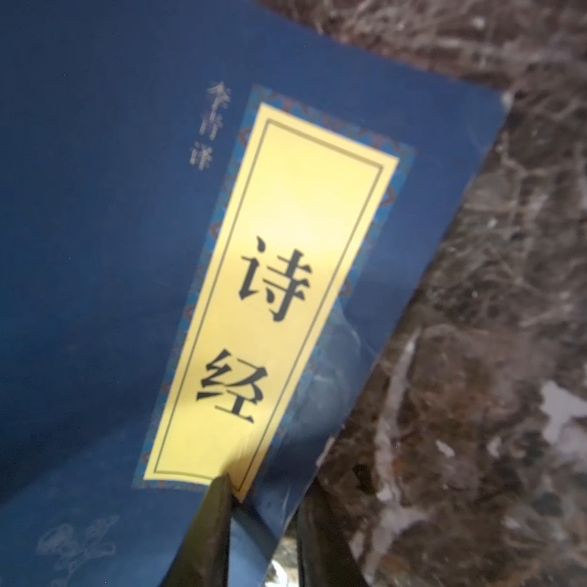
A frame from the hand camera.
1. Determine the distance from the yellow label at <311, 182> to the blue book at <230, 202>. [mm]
18 mm
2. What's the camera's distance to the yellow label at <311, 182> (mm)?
71 mm
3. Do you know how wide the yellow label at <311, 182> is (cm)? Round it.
3 cm
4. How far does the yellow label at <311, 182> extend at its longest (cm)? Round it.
9 cm
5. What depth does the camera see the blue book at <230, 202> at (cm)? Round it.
7 cm
